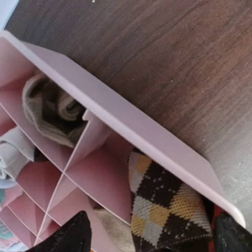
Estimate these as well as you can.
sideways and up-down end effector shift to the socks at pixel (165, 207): right by 7 mm and up by 7 mm
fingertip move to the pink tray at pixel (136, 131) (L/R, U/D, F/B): left by 8 mm, up by 51 mm and forward by 15 mm
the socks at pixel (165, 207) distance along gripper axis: 6 mm
